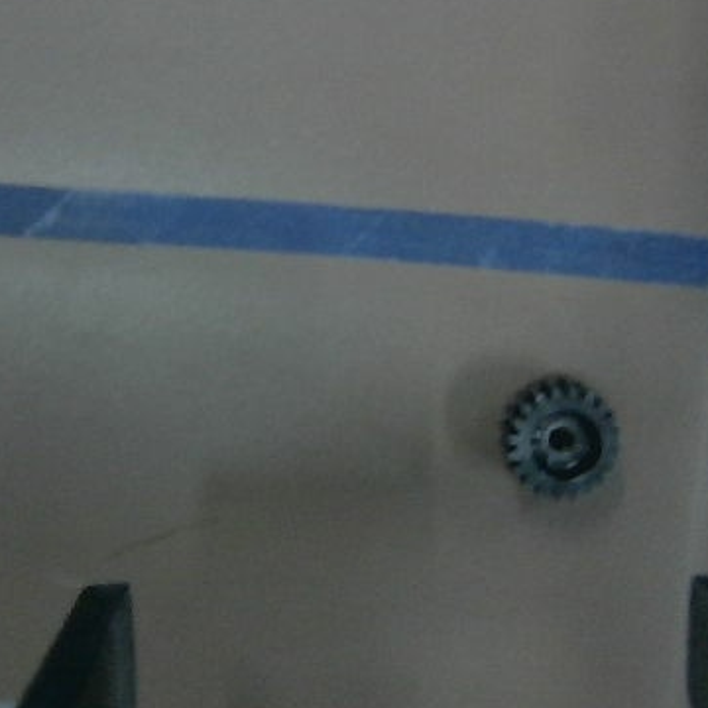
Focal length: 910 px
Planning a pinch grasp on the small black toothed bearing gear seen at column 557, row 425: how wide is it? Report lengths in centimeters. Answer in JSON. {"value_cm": 2.2}
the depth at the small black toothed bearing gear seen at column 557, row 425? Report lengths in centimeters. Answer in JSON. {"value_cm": 17.7}
